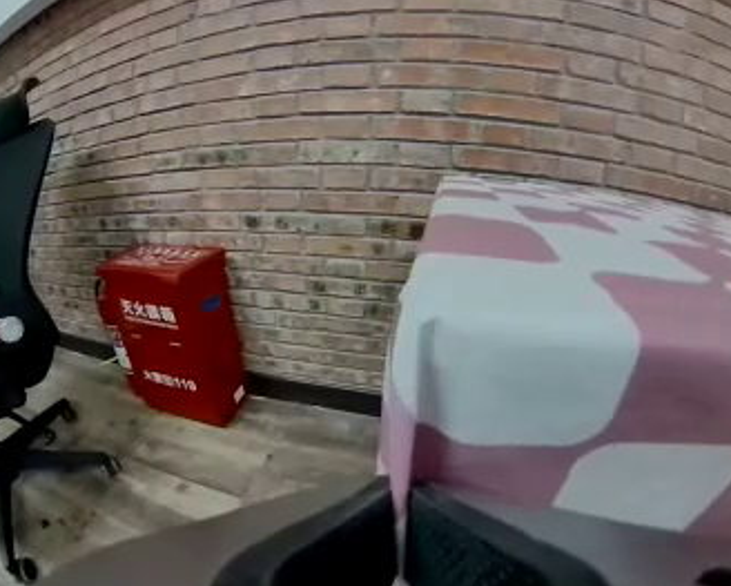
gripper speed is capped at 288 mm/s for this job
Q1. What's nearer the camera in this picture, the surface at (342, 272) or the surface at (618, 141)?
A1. the surface at (618, 141)

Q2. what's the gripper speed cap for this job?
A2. the gripper speed is capped at 288 mm/s.

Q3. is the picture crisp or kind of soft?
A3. kind of soft and blurry

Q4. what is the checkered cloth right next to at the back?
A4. the brick wall

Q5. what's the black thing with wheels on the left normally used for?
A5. sitting on

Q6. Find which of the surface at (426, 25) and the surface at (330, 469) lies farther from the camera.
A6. the surface at (330, 469)

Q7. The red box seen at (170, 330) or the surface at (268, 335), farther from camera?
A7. the surface at (268, 335)

